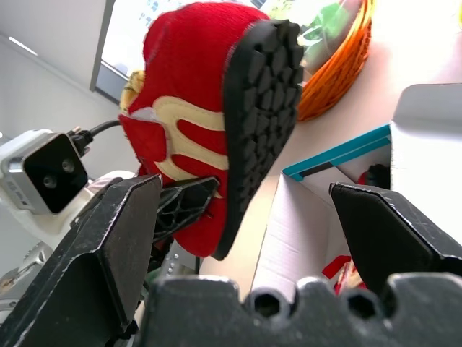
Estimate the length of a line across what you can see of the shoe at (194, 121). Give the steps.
Real size ≈ 8.2 cm
Edges: (132, 101), (280, 150)
Apparent size = √((280 - 132)² + (150 - 101)²) = 156 px
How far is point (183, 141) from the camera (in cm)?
14.2
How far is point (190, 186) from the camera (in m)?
0.148
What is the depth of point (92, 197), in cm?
18.8
